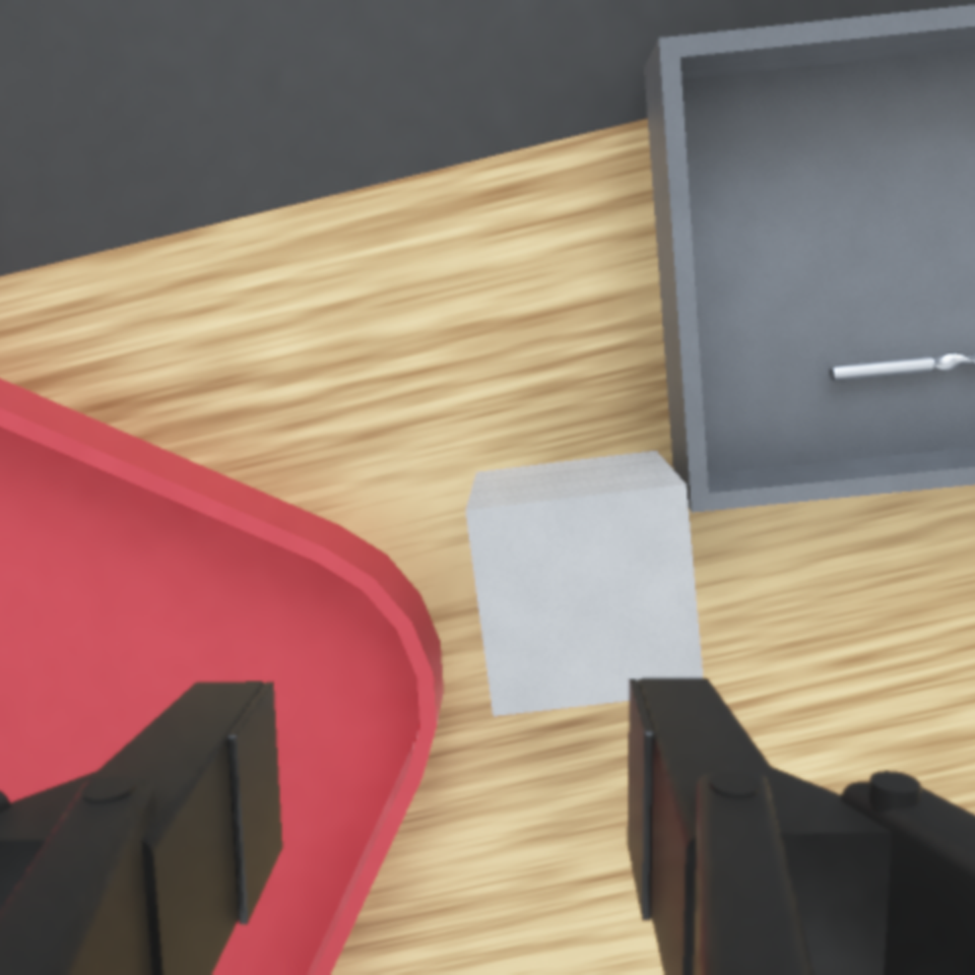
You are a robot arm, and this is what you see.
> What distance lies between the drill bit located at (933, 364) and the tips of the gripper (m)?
Looks like 0.166 metres.
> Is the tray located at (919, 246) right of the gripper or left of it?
Hmm, right.
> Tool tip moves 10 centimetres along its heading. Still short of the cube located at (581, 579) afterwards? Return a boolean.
False
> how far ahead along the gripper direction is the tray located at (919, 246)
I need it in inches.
Around 4.7 inches to go.
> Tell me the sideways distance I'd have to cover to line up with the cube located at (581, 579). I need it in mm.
21 millimetres right.
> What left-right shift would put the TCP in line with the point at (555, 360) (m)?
Approximately 0.017 metres right.
